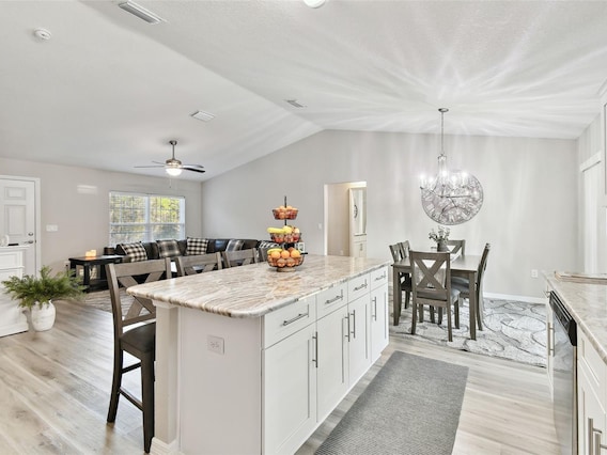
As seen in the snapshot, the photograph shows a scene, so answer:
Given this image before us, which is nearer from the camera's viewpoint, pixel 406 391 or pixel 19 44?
pixel 406 391

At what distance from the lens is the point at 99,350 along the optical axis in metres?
3.32

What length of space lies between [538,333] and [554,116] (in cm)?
251

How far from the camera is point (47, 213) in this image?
605 cm

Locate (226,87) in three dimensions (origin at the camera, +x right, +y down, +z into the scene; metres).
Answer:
(-1.04, -1.91, 4.40)

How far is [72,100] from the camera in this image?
4.16 m

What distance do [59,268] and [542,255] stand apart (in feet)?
27.6

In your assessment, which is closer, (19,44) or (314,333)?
(314,333)

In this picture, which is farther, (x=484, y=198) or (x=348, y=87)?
(x=484, y=198)

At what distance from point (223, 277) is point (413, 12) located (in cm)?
215

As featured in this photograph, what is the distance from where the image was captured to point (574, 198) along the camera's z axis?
181 inches

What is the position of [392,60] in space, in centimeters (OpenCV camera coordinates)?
(78, -145, 274)

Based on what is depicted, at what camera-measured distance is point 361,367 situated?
97.1 inches

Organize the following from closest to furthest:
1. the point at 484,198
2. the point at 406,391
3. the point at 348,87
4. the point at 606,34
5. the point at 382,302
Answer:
the point at 606,34 → the point at 406,391 → the point at 382,302 → the point at 348,87 → the point at 484,198

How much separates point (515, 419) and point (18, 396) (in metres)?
3.55

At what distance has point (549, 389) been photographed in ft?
7.51

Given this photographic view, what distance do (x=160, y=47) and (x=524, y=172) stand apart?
209 inches

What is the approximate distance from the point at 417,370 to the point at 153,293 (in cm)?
226

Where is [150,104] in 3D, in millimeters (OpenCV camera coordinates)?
(-2092, -1692, 4482)

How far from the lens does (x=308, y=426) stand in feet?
5.83

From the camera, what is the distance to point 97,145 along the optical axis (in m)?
5.58

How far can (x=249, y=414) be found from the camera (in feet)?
4.88

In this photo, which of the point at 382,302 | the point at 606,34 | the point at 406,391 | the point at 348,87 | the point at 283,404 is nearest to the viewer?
the point at 283,404
